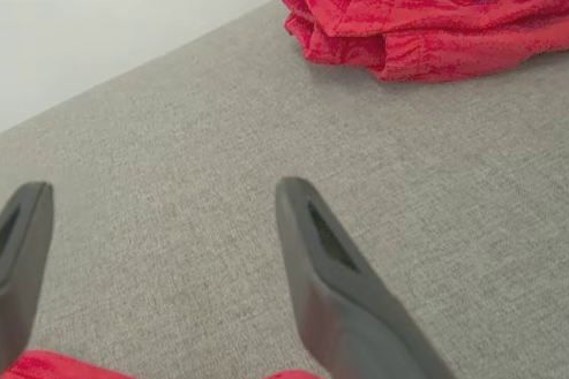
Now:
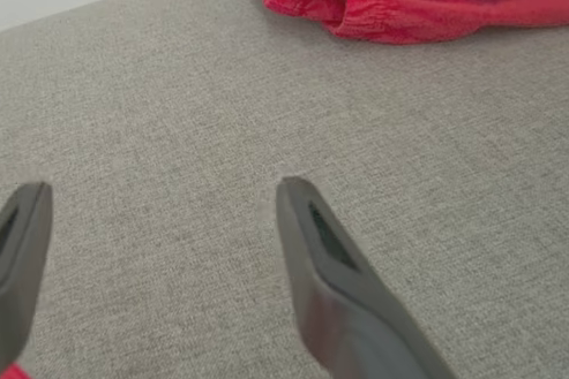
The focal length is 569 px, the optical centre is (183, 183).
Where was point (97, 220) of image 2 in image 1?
[159, 299]
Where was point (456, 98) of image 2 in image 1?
[513, 136]
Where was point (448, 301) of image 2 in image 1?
[522, 367]
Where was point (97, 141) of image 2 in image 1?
[154, 215]
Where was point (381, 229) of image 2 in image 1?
[444, 291]
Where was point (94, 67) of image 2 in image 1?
[146, 137]
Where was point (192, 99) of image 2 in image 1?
[242, 163]
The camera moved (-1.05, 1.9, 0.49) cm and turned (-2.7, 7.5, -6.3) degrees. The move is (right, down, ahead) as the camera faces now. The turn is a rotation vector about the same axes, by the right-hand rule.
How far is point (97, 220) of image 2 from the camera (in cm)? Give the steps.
Match in image 1: (159, 299)
Lens distortion: small
Corrected for the turn = (159, 299) rotated by (2.7, -7.5, 6.3) degrees = (73, 265)
Shift in y = 265 - 220 = 45 px
Pixels from centre = 265 - 183 = 82 px
Depth = (focal length * move down - pixels from centre * move ahead) / shift = (569 * 1.9 - 82 * 0.49) / 45 = (1081.1 - 40.18) / 45 = 1040.92 / 45 = 23.1 cm
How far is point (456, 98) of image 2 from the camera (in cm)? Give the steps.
Match in image 1: (513, 136)
Lens distortion: small
Corrected for the turn = (513, 136) rotated by (2.7, -7.5, 6.3) degrees = (425, 143)
Shift in y = 143 - 98 = 45 px
Pixels from centre = 143 - 183 = -40 px
Depth = (focal length * move down - pixels from centre * move ahead) / shift = (569 * 1.9 - (-40) * 0.49) / 45 = (1081.1 - (-19.6)) / 45 = 1100.7 / 45 = 24.5 cm
